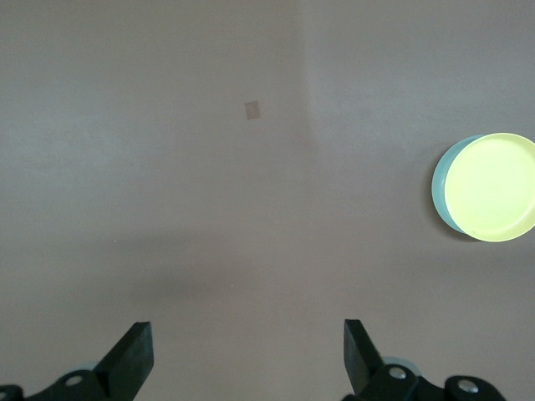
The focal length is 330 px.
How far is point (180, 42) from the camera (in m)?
0.552
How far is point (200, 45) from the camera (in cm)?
55.2
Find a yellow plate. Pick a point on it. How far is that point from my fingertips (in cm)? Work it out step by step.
Where the fingertips would meet: at (249, 326), depth ≈ 16.4 cm
Yellow plate: at (489, 185), depth ≈ 56.5 cm
Forward = object depth - fingertip depth = 56.5 - 16.4 = 40.1 cm
Right of the fingertips ≈ 39.6 cm
Down from the fingertips ≈ -9.4 cm
Total distance = sqrt(forward^2 + right^2 + down^2) = sqrt(40.1^2 + 39.6^2 + (-9.4)^2) = 57.1 cm
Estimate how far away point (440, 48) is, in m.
0.552
